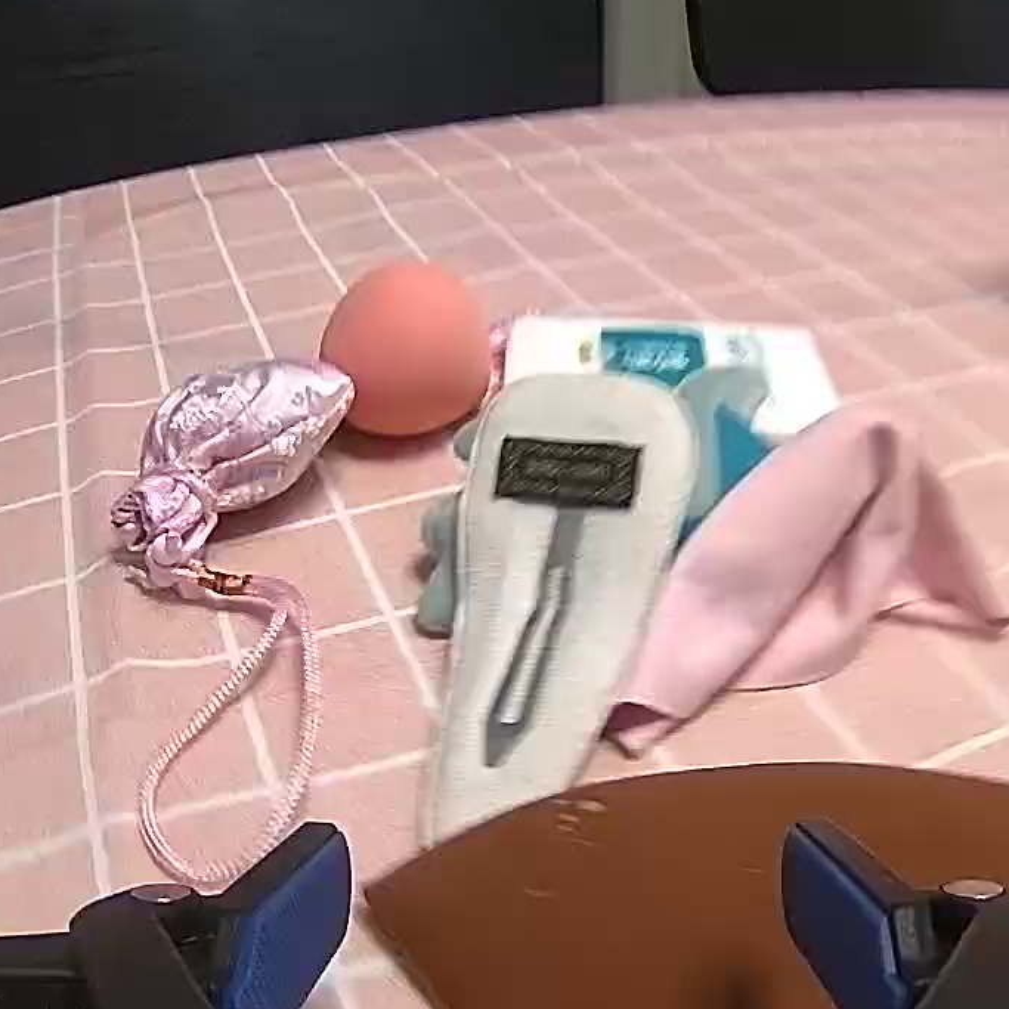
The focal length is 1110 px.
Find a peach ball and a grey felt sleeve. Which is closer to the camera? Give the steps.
Peach ball: pixel (402, 347), depth: about 30.6 cm
Grey felt sleeve: pixel (562, 569), depth: about 24.6 cm
Compare the depths: 24.6 < 30.6
Answer: grey felt sleeve
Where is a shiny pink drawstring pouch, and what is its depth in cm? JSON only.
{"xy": [244, 440], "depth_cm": 27.3}
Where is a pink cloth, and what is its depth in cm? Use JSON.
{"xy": [805, 569], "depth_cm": 24.2}
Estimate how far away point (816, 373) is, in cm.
33.8
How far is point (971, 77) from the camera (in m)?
0.811
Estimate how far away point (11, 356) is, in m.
0.388
